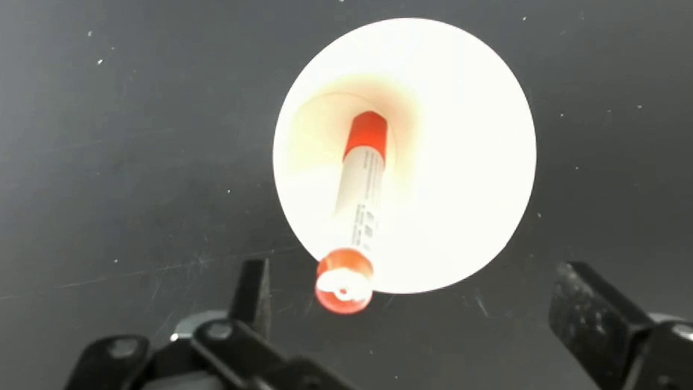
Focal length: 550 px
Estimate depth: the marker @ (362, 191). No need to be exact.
Around 7 in

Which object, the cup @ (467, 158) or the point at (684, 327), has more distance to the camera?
The cup @ (467, 158)

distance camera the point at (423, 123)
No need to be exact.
Around 8 in

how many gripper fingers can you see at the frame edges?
Two gripper fingers are visible.

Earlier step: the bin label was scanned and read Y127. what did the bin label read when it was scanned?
The bin label read Y127.

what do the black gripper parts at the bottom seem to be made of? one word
Plastic

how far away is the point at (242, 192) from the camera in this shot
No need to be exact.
Around 11 in

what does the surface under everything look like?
It's a dark grey, flat surface with some scratches and small pale specks.

